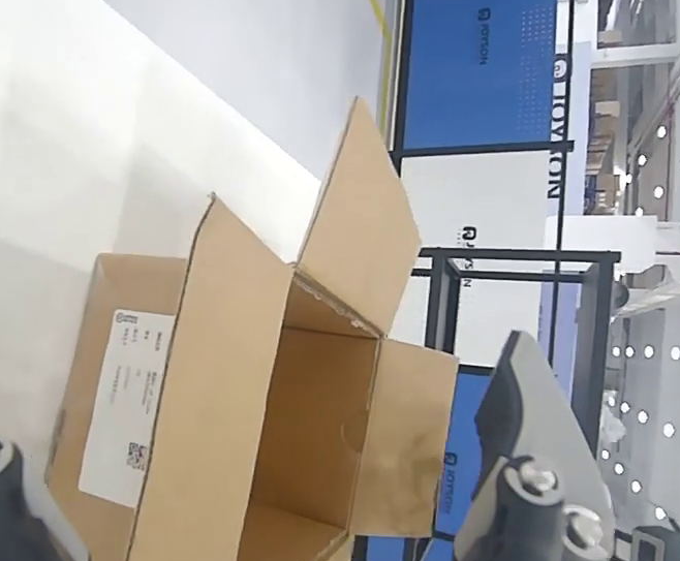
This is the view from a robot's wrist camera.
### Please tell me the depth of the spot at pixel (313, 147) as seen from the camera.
232.8 centimeters

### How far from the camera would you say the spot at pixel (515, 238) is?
309.7 centimeters

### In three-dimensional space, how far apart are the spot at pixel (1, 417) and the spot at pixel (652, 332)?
676.0 centimeters

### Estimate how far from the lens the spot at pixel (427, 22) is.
341.5 centimeters

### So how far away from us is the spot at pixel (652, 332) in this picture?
591.8 centimeters

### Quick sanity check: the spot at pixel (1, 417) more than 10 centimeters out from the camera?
Yes

